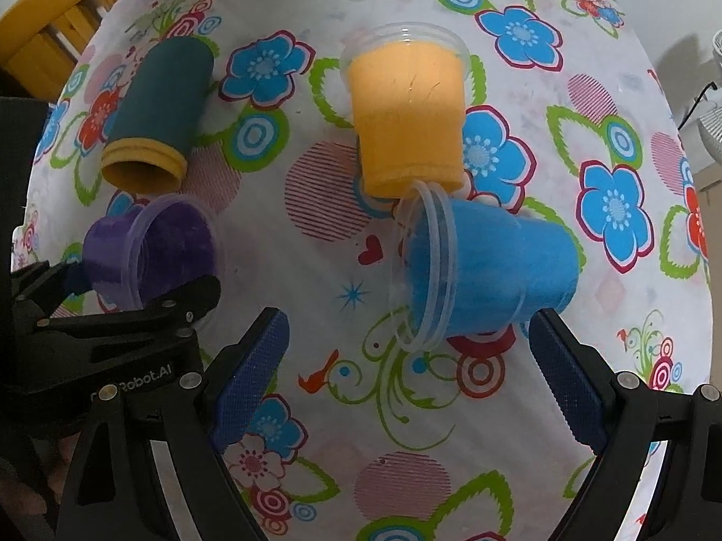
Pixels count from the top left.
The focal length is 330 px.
<question>How wide must the gripper open to fit around the orange cup at 410,120?</question>
<answer>6.0 cm</answer>
<question>Is the blue cup at 485,268 or is the orange cup at 410,120 the farther one from the camera?</question>
<answer>the orange cup</answer>
